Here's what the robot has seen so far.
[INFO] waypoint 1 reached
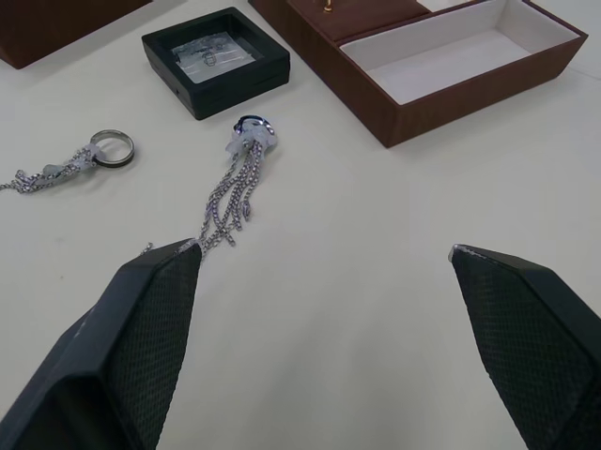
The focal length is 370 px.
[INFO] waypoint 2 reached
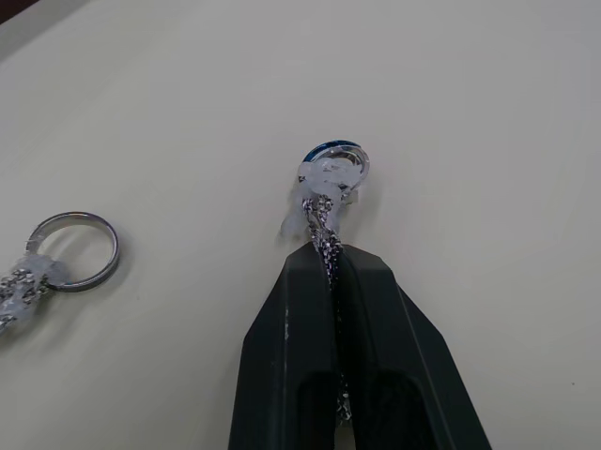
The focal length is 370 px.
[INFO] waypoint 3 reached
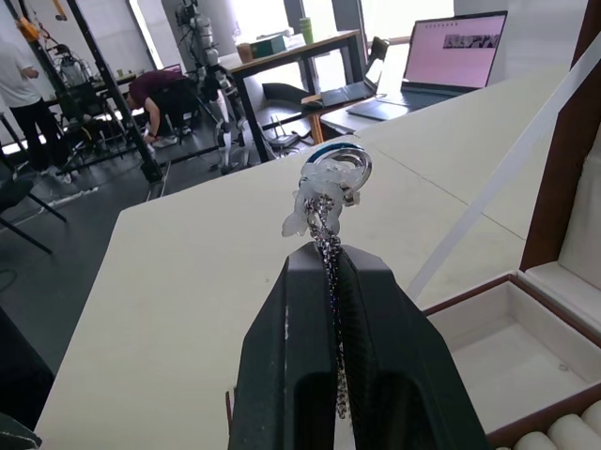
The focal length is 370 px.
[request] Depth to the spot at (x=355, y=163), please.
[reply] It's 11 cm away.
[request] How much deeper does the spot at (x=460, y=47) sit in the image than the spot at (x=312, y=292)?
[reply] Something like 99 cm.
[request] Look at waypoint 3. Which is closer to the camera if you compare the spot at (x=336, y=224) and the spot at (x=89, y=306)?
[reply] The spot at (x=336, y=224) is the nearer one.
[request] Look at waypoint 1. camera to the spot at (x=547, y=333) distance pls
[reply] 6 cm or so.
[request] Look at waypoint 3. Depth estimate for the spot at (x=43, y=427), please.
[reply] Close to 26 cm.
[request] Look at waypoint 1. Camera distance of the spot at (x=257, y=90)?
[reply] About 23 cm from the camera.
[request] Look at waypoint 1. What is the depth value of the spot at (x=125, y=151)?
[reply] Maybe 20 cm.
